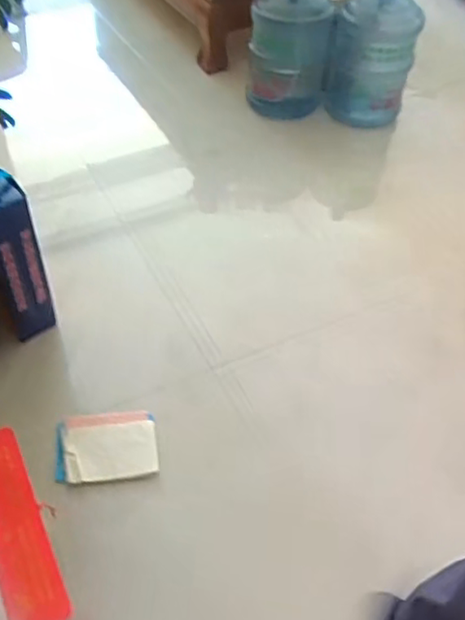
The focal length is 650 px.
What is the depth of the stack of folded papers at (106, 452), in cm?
135.0
